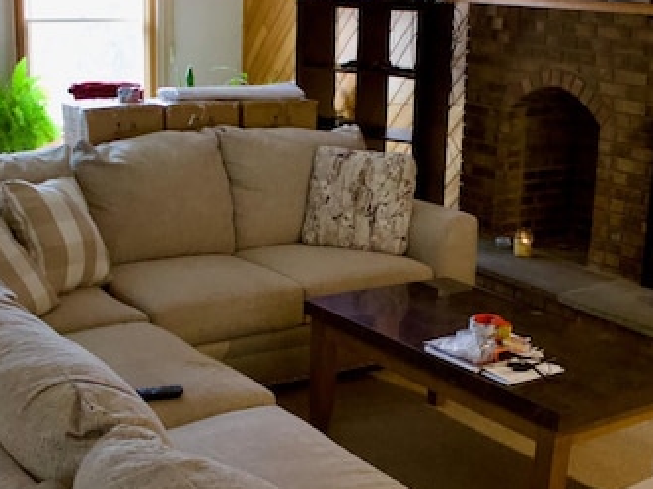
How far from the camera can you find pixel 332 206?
4239mm

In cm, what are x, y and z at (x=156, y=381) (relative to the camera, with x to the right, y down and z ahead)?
(-45, 36, 287)

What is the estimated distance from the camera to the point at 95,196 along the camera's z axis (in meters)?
3.85

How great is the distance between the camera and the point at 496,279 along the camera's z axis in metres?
4.84

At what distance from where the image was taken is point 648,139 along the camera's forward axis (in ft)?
15.1

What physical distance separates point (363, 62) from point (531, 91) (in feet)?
3.25

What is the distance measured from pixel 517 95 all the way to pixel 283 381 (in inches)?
84.5

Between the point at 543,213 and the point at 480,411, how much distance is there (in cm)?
293

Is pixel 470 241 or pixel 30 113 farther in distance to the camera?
pixel 30 113

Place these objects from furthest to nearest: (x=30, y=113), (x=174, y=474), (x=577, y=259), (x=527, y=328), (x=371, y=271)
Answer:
(x=30, y=113) > (x=577, y=259) > (x=371, y=271) > (x=527, y=328) > (x=174, y=474)

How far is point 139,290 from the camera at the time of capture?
3648 mm

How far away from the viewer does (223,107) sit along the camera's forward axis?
459 cm

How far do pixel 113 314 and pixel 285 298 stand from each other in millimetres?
614

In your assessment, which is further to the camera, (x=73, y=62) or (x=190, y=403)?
(x=73, y=62)

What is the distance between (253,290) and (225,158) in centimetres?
72

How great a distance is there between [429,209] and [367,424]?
983mm

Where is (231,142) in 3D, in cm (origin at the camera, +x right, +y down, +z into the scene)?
(-37, -39, 424)

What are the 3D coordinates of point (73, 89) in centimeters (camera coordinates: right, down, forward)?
(-139, -85, 610)

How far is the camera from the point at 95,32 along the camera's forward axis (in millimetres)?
6956

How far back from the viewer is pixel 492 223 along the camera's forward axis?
17.9 feet

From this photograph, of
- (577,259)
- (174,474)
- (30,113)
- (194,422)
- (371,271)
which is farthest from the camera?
(30,113)

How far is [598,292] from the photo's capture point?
4513mm

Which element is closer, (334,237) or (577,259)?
(334,237)
